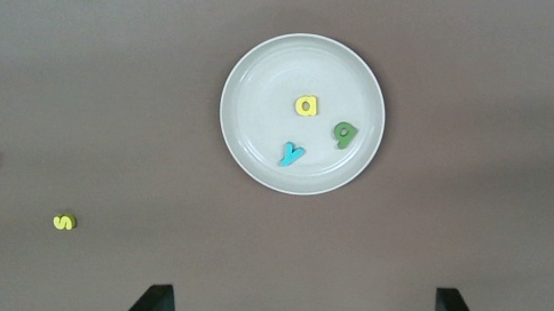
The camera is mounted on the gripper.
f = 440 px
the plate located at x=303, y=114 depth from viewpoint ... 22 in.
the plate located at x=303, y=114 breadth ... 8 in.
